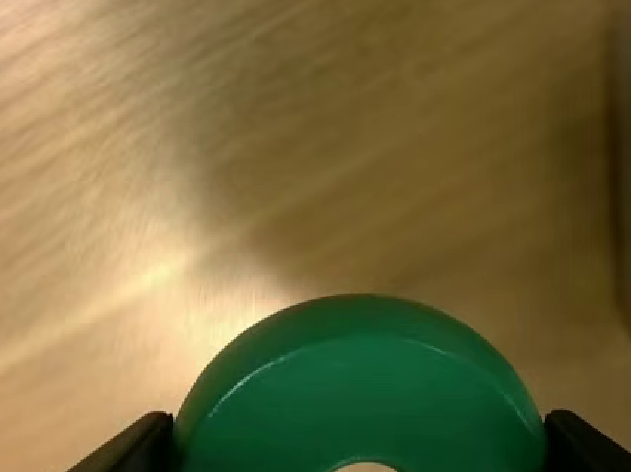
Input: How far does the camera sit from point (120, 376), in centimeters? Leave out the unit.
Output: 15.4
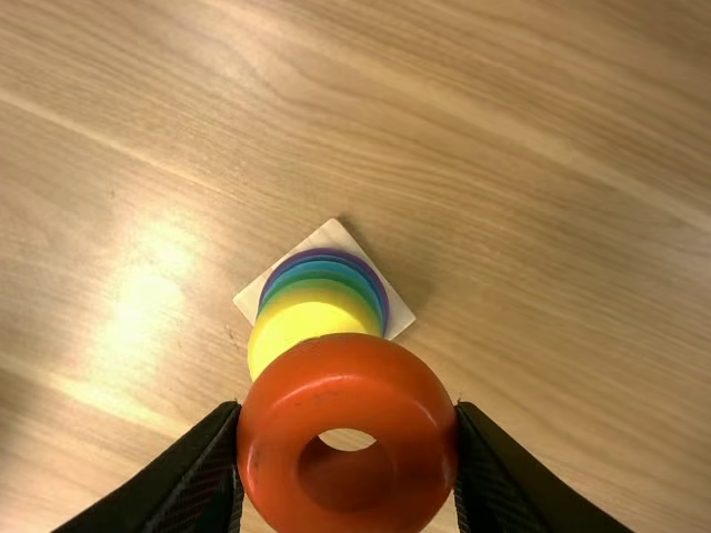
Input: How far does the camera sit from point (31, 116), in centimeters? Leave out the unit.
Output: 27.5
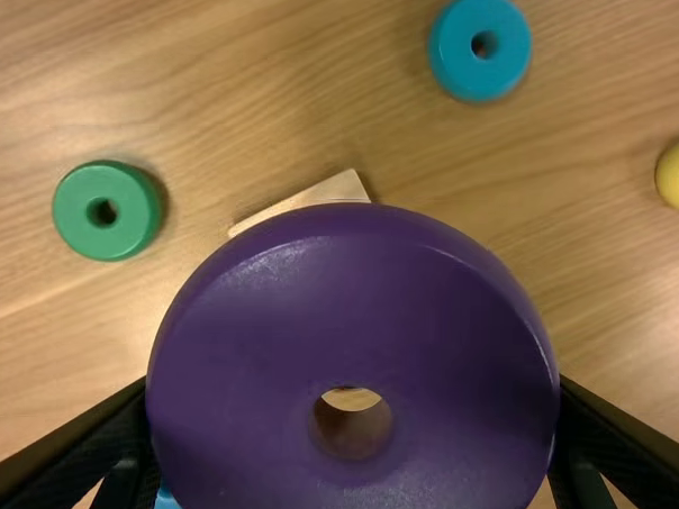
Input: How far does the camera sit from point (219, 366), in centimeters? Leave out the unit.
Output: 7.5
